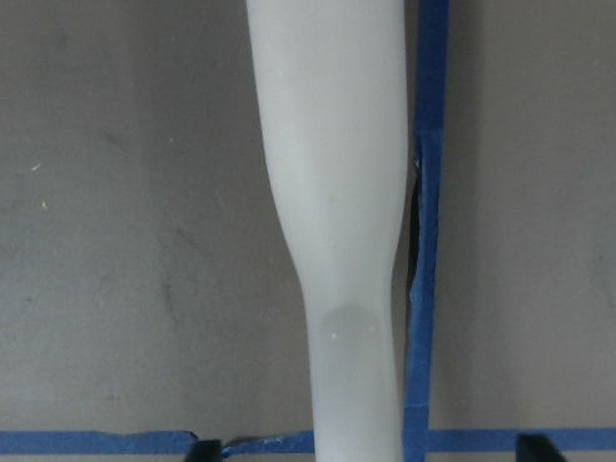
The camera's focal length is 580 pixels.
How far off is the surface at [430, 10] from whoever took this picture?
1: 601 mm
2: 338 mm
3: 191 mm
3: 191 mm
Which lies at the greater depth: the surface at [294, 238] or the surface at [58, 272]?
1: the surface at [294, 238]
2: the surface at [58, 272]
2: the surface at [58, 272]
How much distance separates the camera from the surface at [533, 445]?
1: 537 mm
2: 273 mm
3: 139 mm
3: 139 mm
